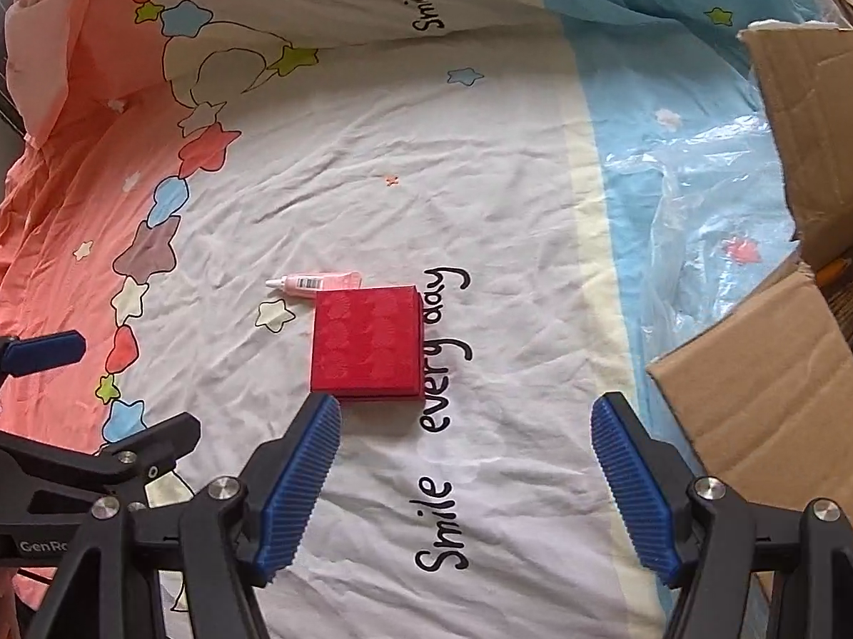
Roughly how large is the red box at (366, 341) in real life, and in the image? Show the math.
True size ≈ 7.0 cm
Edges: (366, 288), (366, 399)
Apparent size = 399 - 288 = 111 px
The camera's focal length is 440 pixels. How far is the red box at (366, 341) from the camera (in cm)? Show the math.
Depth = focal length · true size / apparent size = 440 · 7.0 / 111 = 27.7 cm
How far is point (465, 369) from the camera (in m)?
0.284
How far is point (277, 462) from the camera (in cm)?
8.5
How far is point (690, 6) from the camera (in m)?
0.361
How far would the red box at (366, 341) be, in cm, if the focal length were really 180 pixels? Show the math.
Depth = focal length · true size / apparent size = 180 · 7.0 / 111 = 11.4 cm
